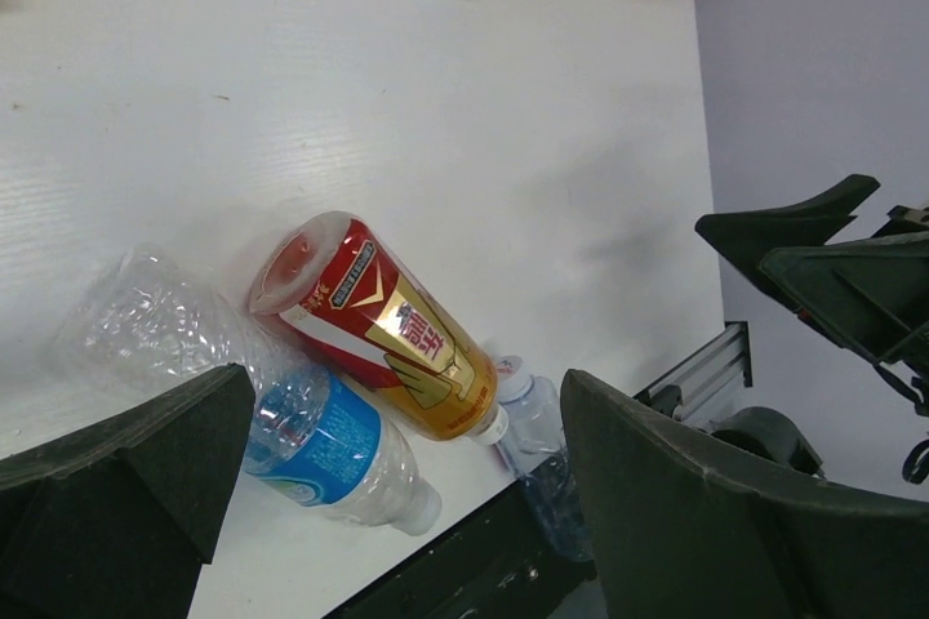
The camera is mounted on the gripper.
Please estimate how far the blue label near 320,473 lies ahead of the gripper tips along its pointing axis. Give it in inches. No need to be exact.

Around 1 in

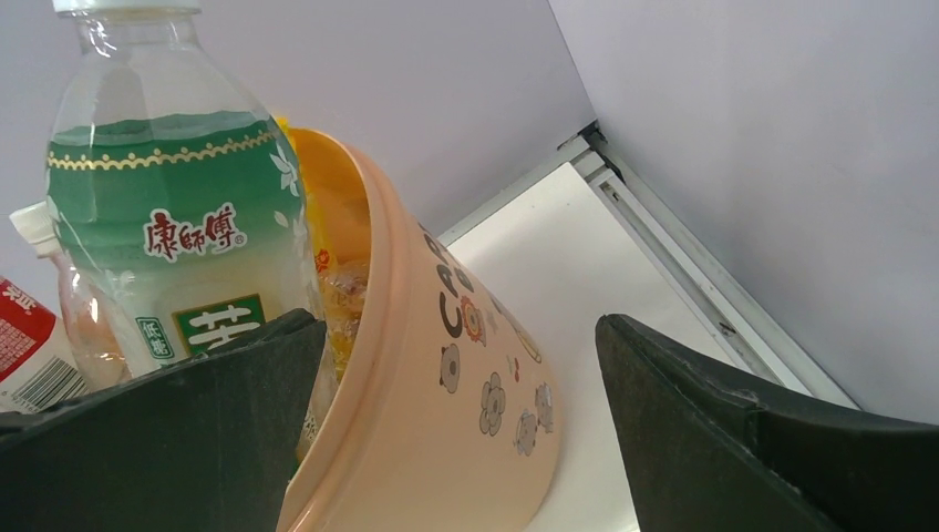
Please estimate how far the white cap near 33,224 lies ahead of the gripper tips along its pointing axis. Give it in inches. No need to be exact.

Around 2 in

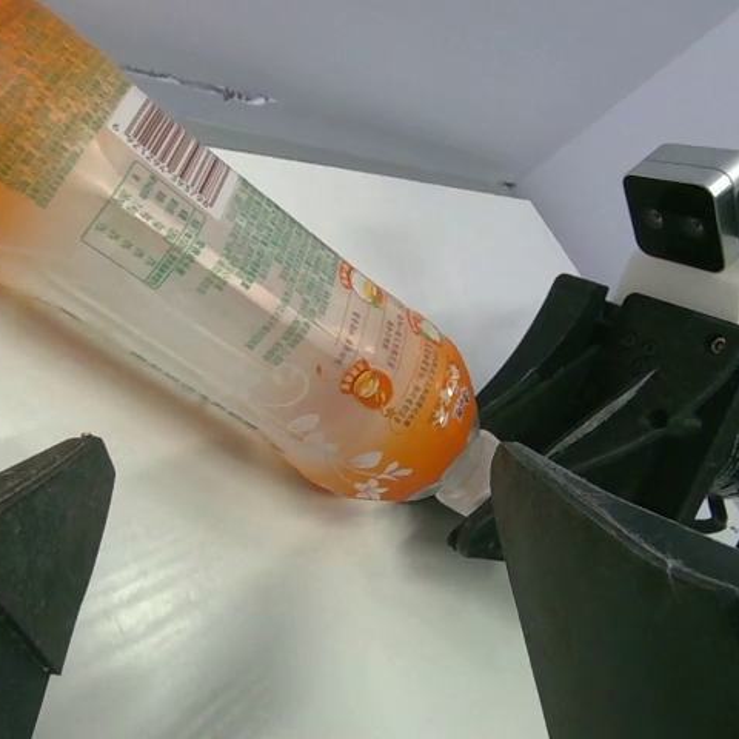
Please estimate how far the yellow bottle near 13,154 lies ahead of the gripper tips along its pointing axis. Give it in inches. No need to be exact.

Around 2 in

